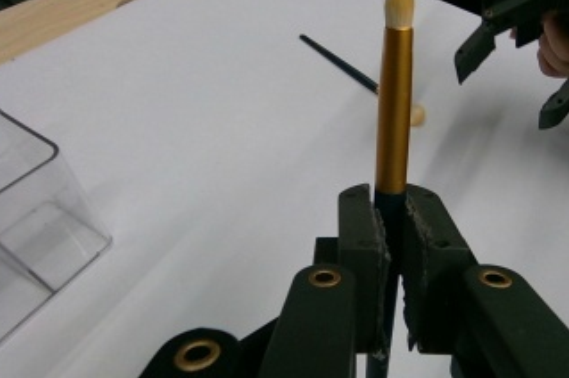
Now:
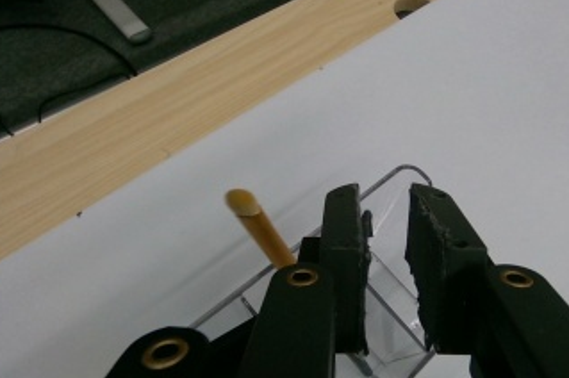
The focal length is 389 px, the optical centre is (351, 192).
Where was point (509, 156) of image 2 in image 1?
[211, 102]
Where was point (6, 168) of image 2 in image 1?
out of view
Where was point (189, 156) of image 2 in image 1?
out of view
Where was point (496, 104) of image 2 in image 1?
[203, 65]
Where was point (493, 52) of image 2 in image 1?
[203, 26]
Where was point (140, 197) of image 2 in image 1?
out of view
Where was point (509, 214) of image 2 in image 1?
[207, 147]
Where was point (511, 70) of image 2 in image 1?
[220, 38]
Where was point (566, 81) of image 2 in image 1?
[273, 39]
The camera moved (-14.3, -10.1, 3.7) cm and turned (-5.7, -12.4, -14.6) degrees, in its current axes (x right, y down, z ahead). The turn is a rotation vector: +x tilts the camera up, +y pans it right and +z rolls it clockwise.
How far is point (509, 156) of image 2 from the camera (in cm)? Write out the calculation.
In image 1: (211, 102)
Lens distortion: small
Corrected for the turn = (211, 102) rotated by (5.7, 12.4, 14.6) degrees = (328, 44)
Parallax in x = 328 - 509 = -181 px
Pixels from centre = 328 - 351 = -23 px
Depth = (focal length * move right - pixels from centre * move ahead) / parallax = (389 * (-14.3) - (-23) * 3.7) / (-181) = (-5562.7 - (-85.1)) / (-181) = -5477.6 / (-181) = 30.3 cm
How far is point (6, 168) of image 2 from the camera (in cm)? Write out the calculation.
In image 1: out of view, so can't triangulate
Estimated depth: about 26.5 cm
